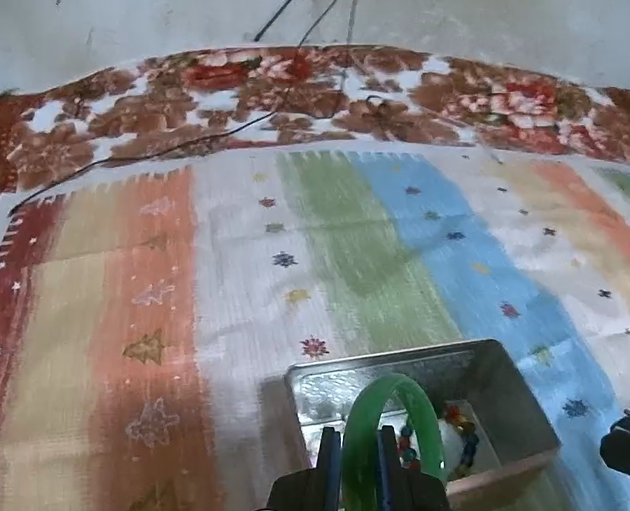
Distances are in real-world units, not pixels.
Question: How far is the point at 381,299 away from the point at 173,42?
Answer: The direct distance between the point at 381,299 and the point at 173,42 works out to 32.3 in.

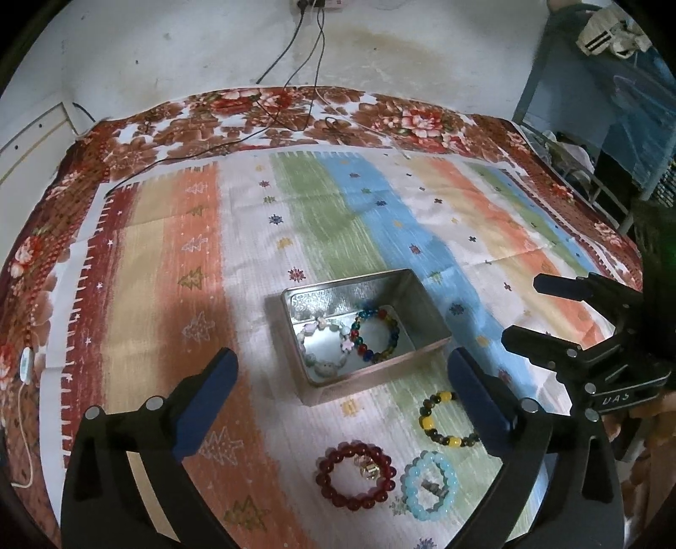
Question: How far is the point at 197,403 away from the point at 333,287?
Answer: The direct distance between the point at 197,403 and the point at 333,287 works out to 7.4 in.

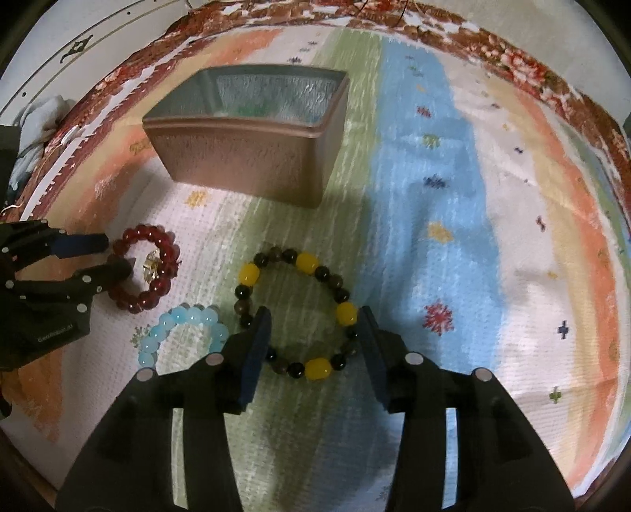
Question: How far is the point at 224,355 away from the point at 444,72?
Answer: The direct distance between the point at 224,355 and the point at 444,72 works out to 19.7 in.

